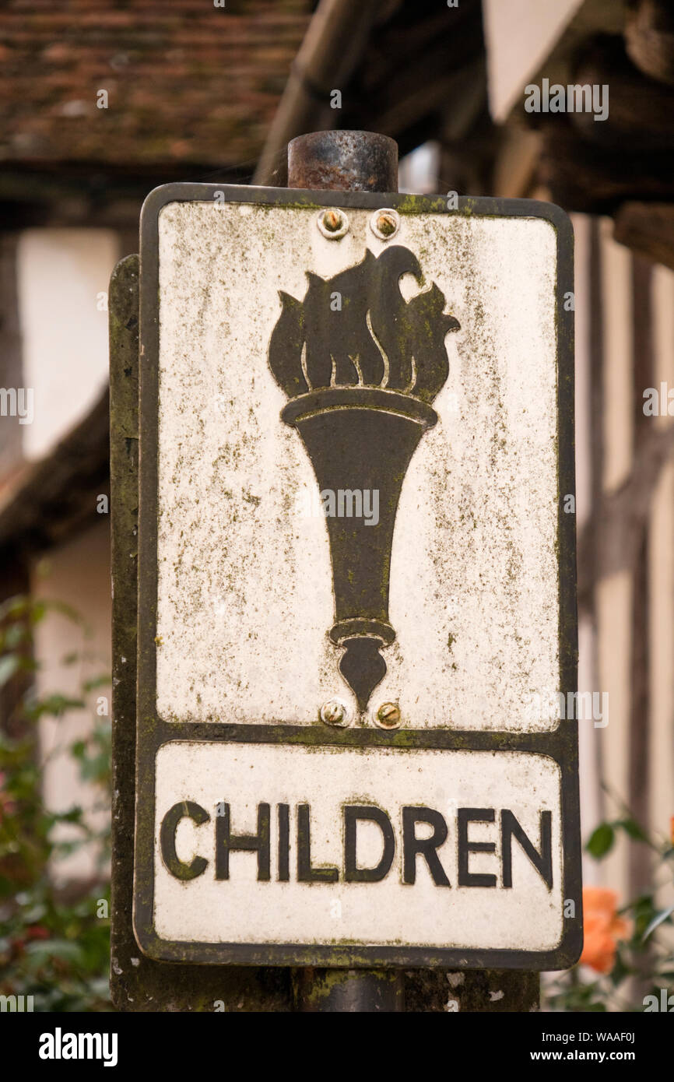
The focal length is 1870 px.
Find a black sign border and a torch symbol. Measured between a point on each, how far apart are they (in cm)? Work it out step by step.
Black sign border: at (349, 735), depth ≈ 126.7 cm
Torch symbol: at (360, 423), depth ≈ 129.6 cm
Offset in the image plane ≈ 21.4 cm
Depth offset = 129.6 - 126.7 = 2.9 cm
Straight-line distance = √(offset in the image plane² + depth offset²) = √(21.4² + 2.9²) = 21.6 cm
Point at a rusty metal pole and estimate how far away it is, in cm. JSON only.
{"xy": [346, 177], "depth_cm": 137.3}
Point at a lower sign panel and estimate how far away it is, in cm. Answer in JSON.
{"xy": [356, 854], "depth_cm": 125.8}
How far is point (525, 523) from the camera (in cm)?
129.6
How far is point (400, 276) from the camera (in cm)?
131.4
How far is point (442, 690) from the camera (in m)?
1.275
